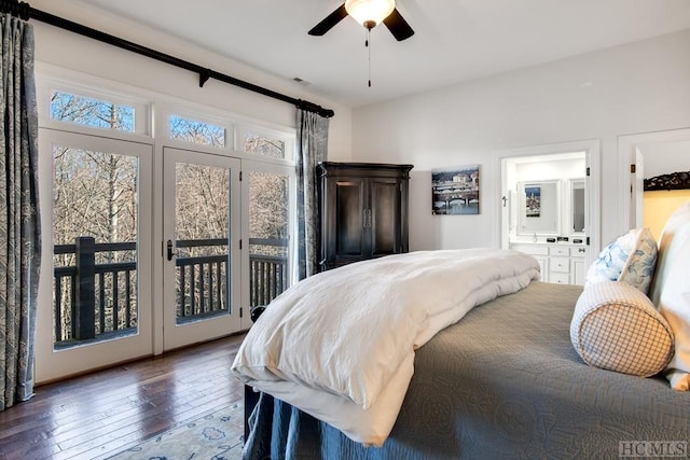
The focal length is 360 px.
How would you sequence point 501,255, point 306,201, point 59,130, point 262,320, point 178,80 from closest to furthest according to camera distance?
point 262,320
point 501,255
point 59,130
point 178,80
point 306,201

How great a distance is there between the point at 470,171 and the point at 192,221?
10.2ft

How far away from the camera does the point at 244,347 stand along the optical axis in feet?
4.51

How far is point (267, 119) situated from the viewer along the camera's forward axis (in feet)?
13.6

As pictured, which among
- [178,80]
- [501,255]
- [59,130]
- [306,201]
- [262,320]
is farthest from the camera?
[306,201]

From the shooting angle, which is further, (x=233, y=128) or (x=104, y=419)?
(x=233, y=128)

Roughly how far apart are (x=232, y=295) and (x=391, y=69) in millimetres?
2999

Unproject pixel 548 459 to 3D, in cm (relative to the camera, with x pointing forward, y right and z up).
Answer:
(93, 52, -59)

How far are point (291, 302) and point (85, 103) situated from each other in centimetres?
271

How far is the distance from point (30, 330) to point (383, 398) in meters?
2.64

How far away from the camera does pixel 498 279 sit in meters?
1.85

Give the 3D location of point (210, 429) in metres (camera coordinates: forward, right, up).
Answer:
(2.08, -0.77, -1.15)

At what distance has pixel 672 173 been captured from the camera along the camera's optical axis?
440cm

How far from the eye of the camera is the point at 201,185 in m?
3.61

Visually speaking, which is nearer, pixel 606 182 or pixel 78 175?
pixel 78 175

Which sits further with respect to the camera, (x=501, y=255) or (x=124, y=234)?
(x=124, y=234)

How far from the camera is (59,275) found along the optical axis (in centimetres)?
279

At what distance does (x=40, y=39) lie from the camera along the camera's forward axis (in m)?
2.60

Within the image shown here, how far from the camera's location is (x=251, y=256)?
406 cm

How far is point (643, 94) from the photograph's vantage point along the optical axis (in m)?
3.29

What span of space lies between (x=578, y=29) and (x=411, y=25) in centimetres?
145

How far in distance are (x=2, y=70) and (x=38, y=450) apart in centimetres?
232

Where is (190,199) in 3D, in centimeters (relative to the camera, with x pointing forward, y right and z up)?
(354, -152, 30)
